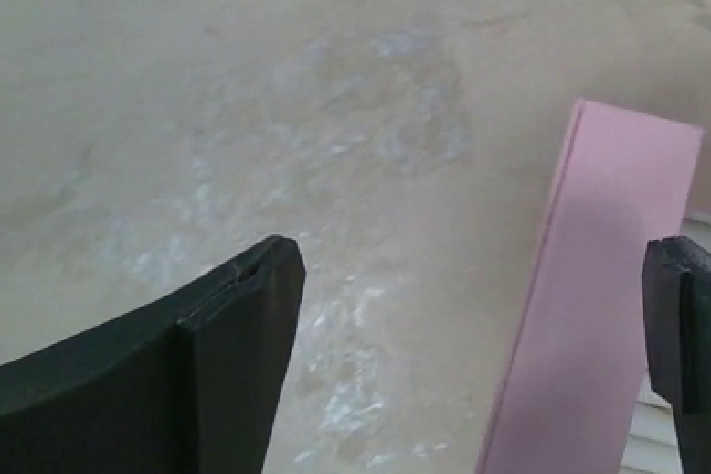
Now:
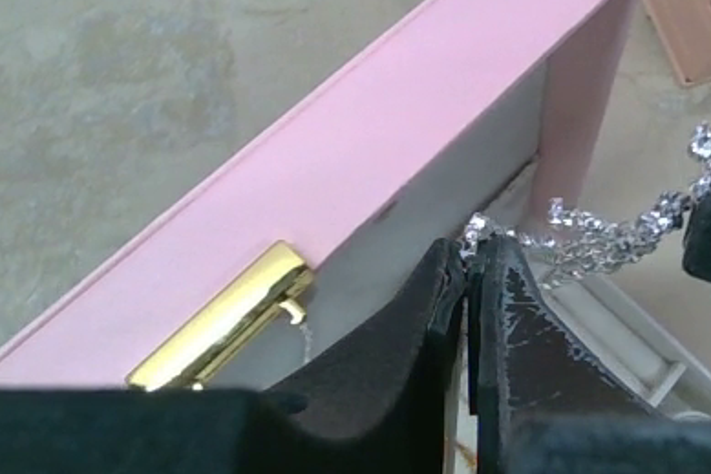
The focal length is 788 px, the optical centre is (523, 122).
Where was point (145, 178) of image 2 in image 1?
[396, 204]
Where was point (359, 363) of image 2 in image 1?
on the gripper
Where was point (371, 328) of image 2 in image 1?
on the gripper
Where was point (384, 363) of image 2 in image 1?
on the gripper
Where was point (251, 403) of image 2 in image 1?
on the gripper
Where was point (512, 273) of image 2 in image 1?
on the gripper
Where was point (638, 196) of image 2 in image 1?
out of view
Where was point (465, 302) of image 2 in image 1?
on the gripper
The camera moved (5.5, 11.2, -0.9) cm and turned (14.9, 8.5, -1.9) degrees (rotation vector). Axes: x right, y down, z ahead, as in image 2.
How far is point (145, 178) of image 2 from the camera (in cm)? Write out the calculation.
Same point in image 1: (396, 204)
Lens distortion: small
Corrected for the turn = (396, 204) rotated by (-14.9, -8.5, 1.9) degrees = (252, 423)
Disparity in y = 423 − 178 = 245 px
Pixels from centre = 423 − 122 = 301 px
Depth = (focal length × move down − pixels from centre × move ahead) ÷ disparity = (788 × 11.2 − 301 × (-0.9)) ÷ 245 = (8825.6 − (-270.9)) ÷ 245 = 9096.5 ÷ 245 = 37.1 cm
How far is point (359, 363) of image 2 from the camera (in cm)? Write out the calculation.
Same point in image 1: it moves with the camera, so can't triangulate
Depth ≈ 8.6 cm
